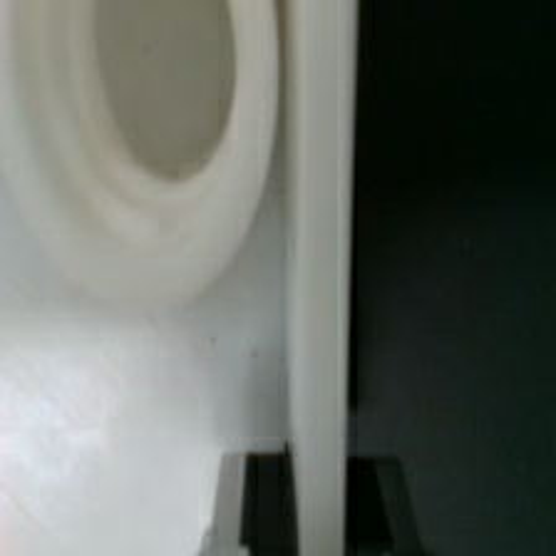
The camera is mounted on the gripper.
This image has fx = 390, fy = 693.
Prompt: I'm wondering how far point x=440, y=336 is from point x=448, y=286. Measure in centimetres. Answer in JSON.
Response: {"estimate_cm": 1.0}

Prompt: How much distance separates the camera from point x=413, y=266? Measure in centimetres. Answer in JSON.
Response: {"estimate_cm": 12.1}

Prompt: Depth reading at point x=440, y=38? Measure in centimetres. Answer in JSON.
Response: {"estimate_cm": 10.8}

